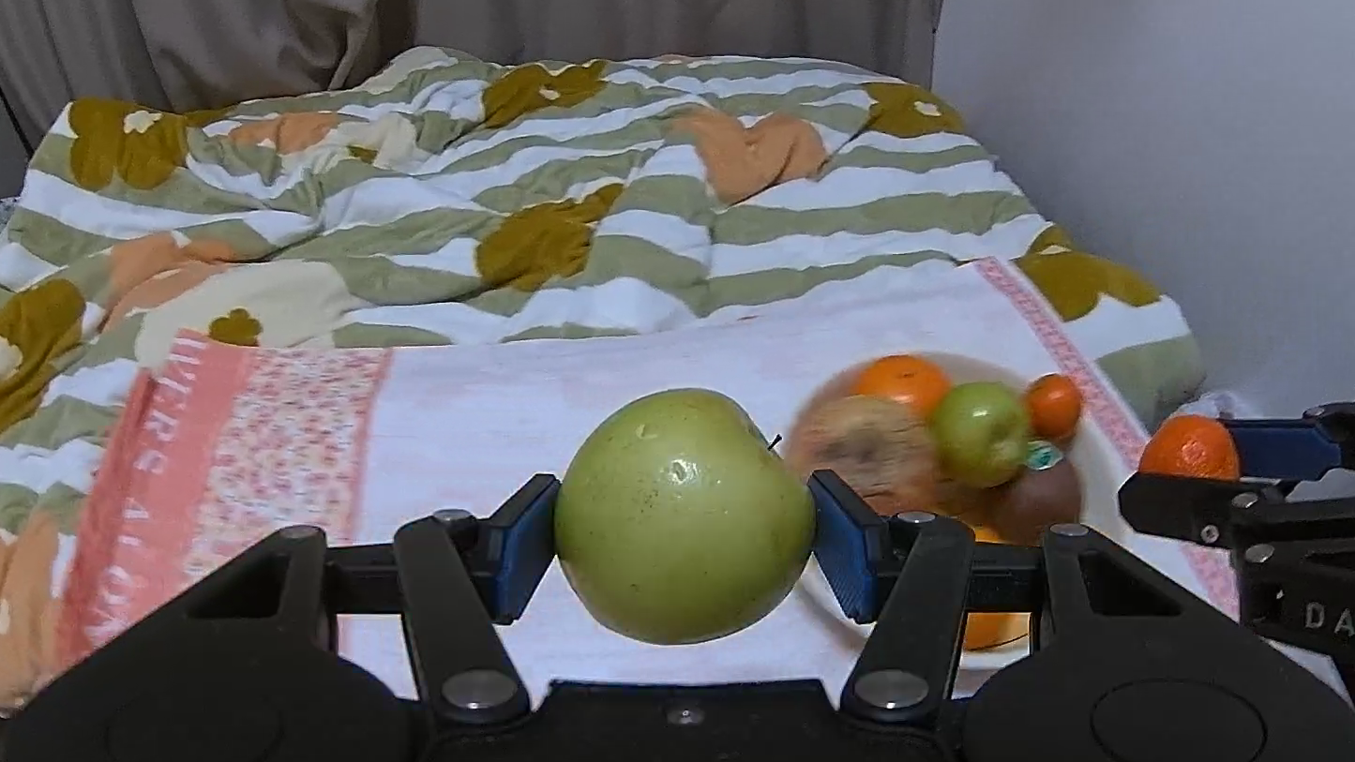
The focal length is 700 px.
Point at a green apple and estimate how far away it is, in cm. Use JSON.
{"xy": [680, 519], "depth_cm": 12.2}
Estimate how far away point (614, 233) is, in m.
0.79
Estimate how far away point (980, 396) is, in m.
0.32
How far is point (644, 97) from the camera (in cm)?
113.8
